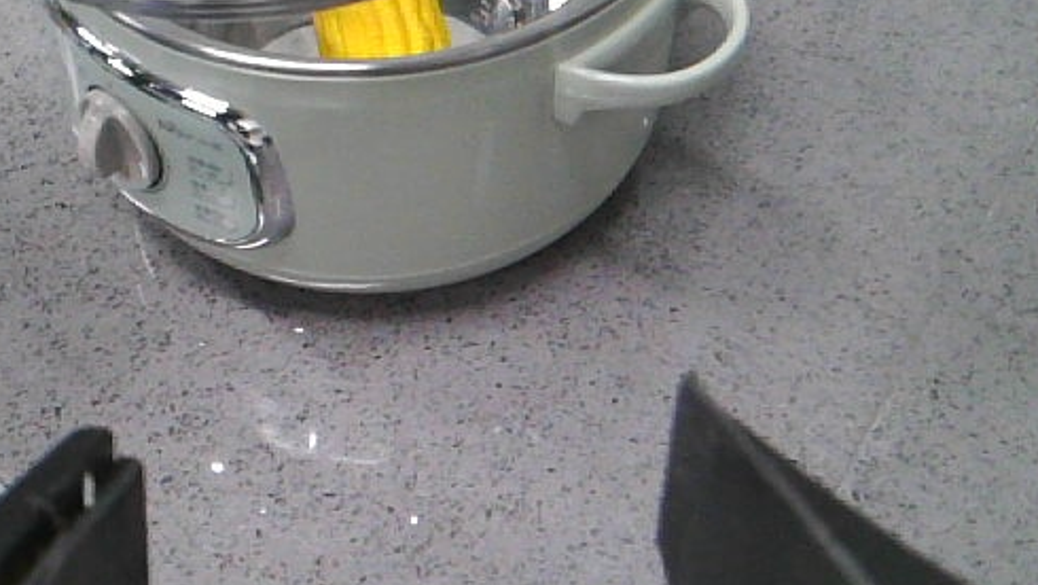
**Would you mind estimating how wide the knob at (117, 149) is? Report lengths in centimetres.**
That'd be about 3.6 cm.

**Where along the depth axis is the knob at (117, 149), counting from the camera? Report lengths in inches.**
14.3 in, roughly.

